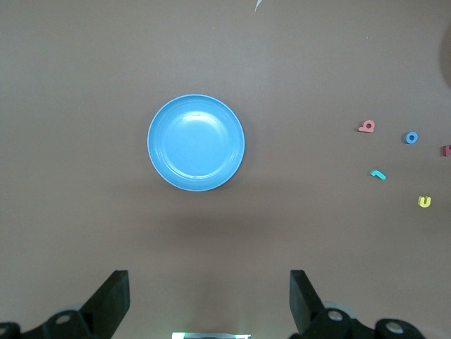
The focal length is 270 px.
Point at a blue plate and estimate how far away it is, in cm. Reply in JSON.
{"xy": [196, 135], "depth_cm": 57.1}
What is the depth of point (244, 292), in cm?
65.1
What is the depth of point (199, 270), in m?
0.637
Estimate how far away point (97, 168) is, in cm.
58.6
